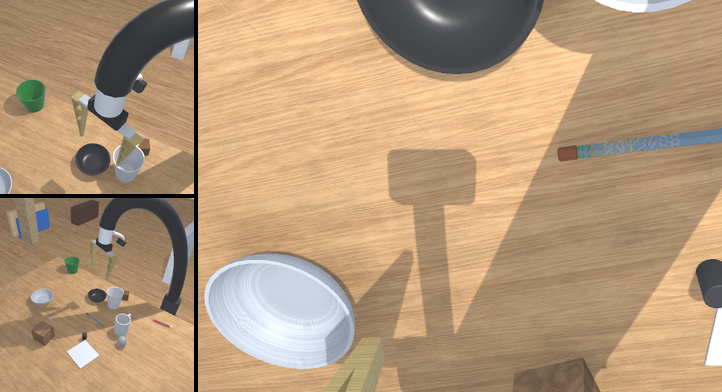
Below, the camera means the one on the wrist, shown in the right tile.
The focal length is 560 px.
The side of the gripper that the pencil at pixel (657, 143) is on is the right.
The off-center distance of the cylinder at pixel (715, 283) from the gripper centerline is 11.8 cm to the right.
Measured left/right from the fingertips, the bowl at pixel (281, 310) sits 21.3 cm to the left.
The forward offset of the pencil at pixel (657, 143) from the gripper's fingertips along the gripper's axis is 21.7 cm.
